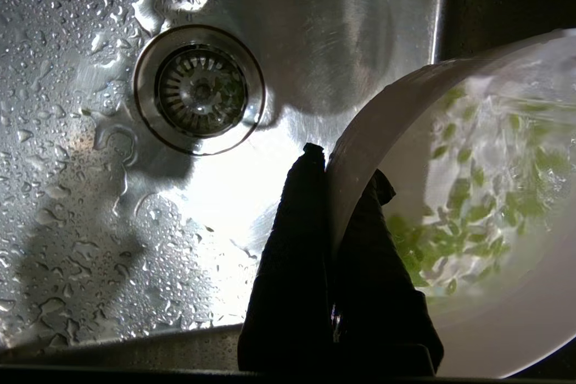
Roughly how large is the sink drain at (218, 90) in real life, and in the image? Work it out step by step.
Real size ≈ 12.0 cm
Edges: (134, 90), (264, 90)
Apparent size = 264 - 134 = 130 px
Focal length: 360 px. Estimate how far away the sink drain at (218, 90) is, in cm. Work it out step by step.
Depth = focal length * real size / apparent size = 360 * 12.0 / 130 = 33.2 cm
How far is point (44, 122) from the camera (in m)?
0.313
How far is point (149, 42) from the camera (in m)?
0.311
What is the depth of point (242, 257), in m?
0.413
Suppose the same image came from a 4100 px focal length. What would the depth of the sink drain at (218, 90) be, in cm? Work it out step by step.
Depth = focal length * real size / apparent size = 4100 * 12.0 / 130 = 378.5 cm
